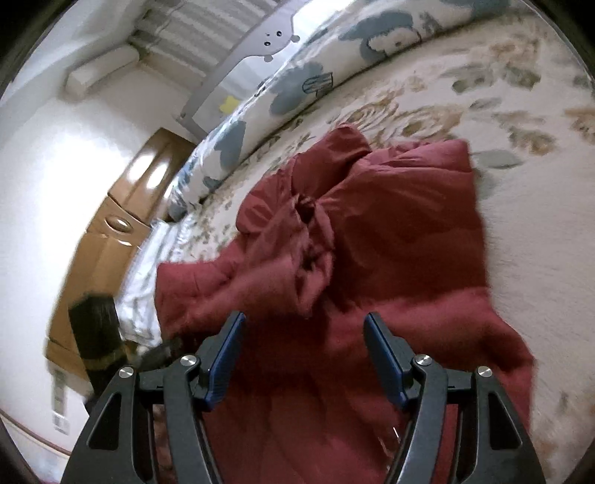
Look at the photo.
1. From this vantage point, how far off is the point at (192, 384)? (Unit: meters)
0.063 meters
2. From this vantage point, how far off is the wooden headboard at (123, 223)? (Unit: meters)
0.966 meters
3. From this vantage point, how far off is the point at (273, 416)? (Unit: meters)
0.164 meters
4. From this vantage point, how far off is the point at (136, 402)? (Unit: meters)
0.048 meters
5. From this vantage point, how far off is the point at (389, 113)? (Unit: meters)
0.301 meters
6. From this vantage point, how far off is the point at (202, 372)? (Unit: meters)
0.066 meters
